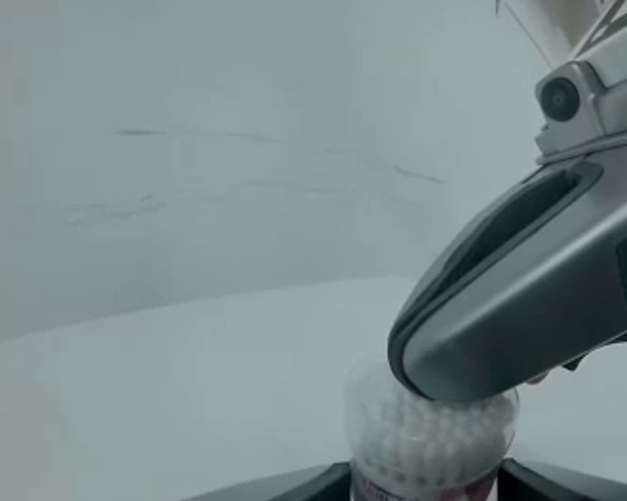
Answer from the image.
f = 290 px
What's the depth to the surface at <342, 298> (cm)?

49.2 centimetres

If I'm looking through this camera, how far away is the surface at <367, 57> (cm)?

81.5 centimetres

What's the range from the camera to the surface at <358, 88> (cm)?

81.6 centimetres

What distance separates the surface at <491, 99> from the camera (cm)?

112.1 centimetres

Find the depth of the surface at <626, 276>. Give it in cm.

3.8 centimetres

For this image, determine the depth of the surface at <223, 215>. Give it in cm.

69.0 centimetres

